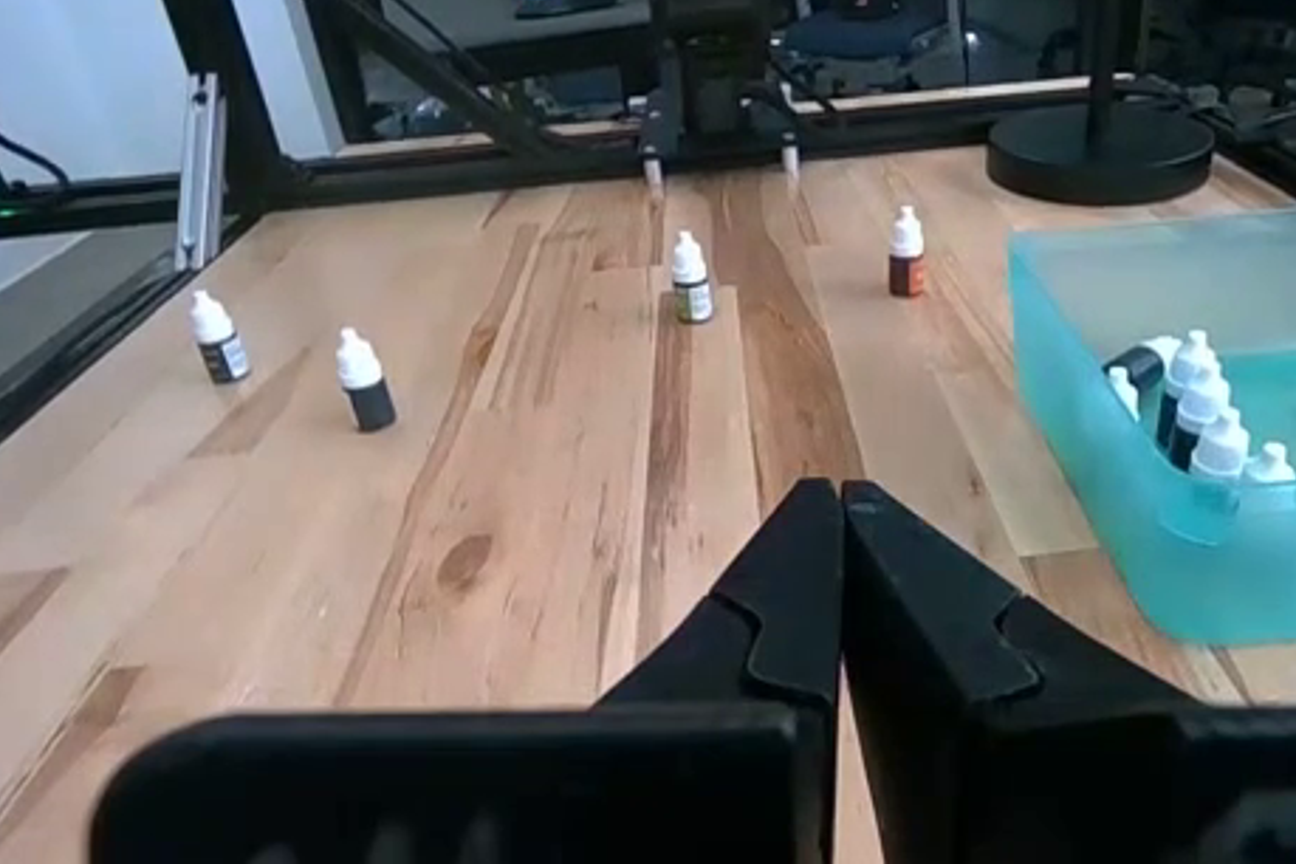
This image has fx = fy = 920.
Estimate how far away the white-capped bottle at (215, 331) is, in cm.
47.0
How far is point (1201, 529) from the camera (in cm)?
25.4
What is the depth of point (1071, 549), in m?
0.318
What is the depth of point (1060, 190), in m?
0.611
